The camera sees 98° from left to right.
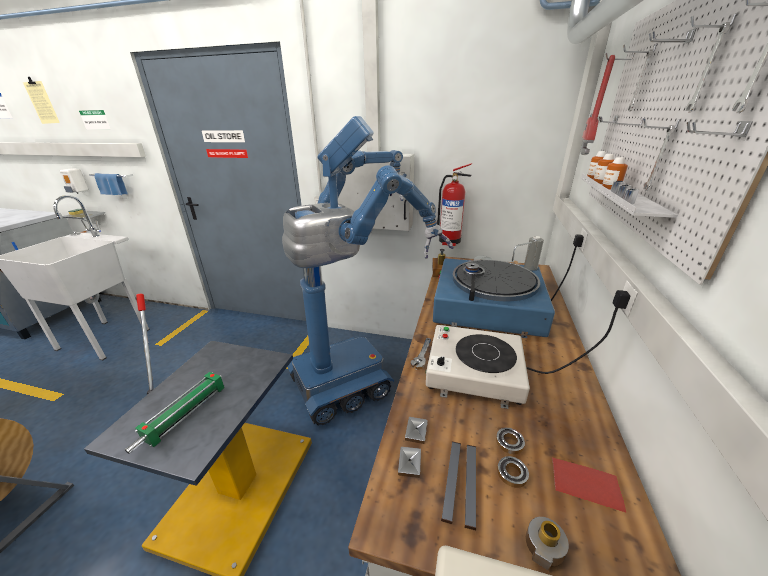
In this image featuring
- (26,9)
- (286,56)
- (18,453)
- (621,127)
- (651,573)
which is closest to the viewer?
(651,573)

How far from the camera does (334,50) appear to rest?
2.017m

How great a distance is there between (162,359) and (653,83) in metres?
3.340

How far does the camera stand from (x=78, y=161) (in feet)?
9.552

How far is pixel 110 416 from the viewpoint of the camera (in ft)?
7.160

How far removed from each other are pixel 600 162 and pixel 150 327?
11.840 feet

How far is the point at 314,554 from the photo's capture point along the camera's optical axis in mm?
1485

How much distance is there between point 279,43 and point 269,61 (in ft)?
0.424

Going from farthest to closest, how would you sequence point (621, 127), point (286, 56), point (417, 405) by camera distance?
point (286, 56), point (621, 127), point (417, 405)

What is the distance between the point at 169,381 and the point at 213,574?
0.836 meters

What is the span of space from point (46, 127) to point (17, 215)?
86.4cm

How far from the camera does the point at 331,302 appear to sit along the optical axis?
2914mm

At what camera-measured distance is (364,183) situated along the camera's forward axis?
2.200 metres

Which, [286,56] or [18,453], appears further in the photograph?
[286,56]

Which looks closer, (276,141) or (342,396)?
(342,396)

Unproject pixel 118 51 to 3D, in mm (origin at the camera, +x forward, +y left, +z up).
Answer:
(2364, 1896, 1689)

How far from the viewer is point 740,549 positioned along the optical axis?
0.588 meters

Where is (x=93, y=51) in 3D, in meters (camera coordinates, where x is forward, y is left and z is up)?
(2.412, 2.117, 1.723)

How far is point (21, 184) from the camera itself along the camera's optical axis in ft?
10.562

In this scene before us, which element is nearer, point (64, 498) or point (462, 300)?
point (462, 300)

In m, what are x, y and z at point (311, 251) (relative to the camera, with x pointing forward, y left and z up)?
(1.656, 0.363, 0.183)

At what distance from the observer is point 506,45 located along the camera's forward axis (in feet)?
5.900

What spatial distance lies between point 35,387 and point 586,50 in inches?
164.14
